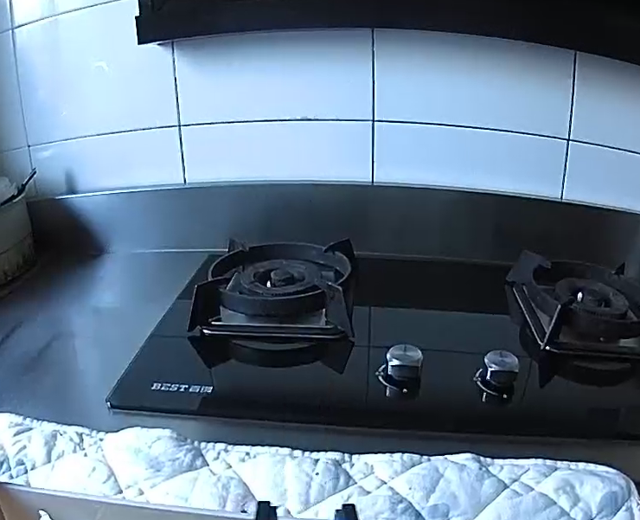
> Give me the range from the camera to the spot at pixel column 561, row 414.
roughly 510 millimeters
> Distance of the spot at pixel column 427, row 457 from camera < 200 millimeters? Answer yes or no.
no
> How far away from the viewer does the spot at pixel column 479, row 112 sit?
roughly 830 millimeters
